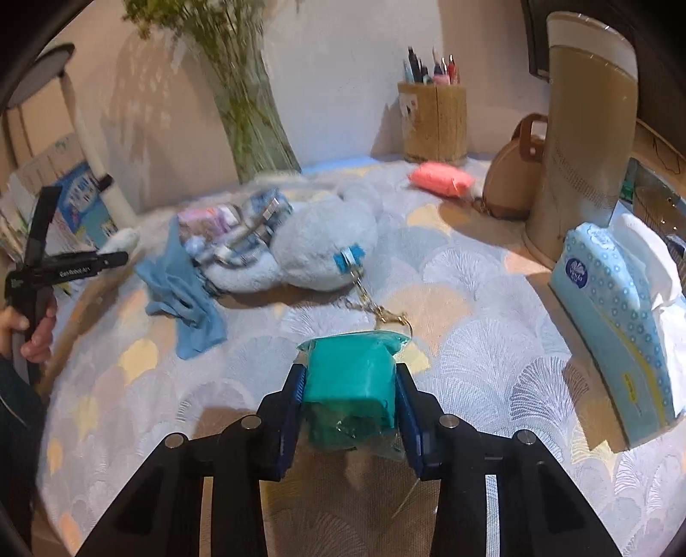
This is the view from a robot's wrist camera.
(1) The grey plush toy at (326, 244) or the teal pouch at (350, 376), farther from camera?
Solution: The grey plush toy.
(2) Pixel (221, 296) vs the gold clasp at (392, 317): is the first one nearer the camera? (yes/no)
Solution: No.
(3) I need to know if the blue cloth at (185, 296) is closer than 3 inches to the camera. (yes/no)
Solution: No.
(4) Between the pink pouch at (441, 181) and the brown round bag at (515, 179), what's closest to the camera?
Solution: The brown round bag.
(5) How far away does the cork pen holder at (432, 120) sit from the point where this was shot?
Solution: 25.3 centimetres.
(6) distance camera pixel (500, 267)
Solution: 16.7 centimetres.
